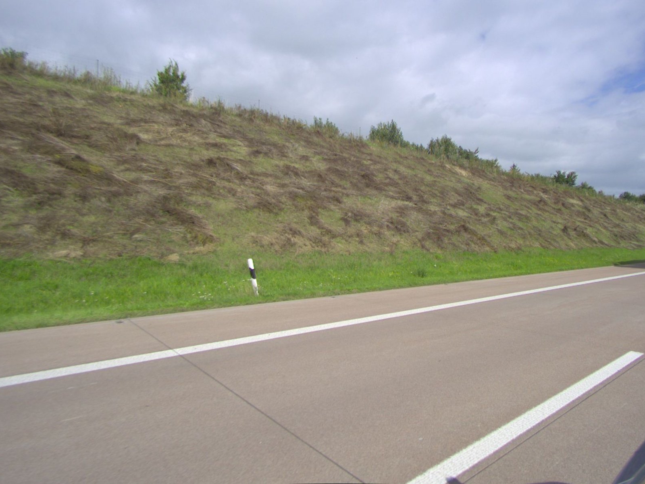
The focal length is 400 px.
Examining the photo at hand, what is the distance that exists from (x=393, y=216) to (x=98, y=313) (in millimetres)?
17422

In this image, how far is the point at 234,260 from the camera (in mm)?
14232

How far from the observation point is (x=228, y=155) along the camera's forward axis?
21.5m

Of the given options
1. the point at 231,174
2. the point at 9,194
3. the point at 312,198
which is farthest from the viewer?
the point at 312,198

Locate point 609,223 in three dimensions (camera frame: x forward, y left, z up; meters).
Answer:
(48.84, -36.21, 2.23)

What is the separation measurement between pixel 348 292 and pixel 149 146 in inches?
517

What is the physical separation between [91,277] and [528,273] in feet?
54.4

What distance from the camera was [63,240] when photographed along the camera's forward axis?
12.0 meters

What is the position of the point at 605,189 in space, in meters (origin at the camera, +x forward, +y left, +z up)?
(74.99, -54.77, 9.75)

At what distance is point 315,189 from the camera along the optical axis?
22.0 m

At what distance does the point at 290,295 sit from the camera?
33.1 feet

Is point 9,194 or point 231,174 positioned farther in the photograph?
point 231,174

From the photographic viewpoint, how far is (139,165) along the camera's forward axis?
16.9 meters

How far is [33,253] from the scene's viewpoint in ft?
36.5

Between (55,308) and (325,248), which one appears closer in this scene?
(55,308)

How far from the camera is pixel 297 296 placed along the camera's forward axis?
1013cm

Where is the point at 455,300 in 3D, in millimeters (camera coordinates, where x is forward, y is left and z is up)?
(9562, -3233, -1360)

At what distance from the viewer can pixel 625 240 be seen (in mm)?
44162

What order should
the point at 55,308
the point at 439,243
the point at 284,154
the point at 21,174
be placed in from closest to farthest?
the point at 55,308
the point at 21,174
the point at 439,243
the point at 284,154

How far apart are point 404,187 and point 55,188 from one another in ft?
69.4

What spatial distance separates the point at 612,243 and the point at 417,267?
33.6m

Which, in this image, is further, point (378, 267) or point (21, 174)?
point (378, 267)

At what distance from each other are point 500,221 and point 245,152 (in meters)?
20.1
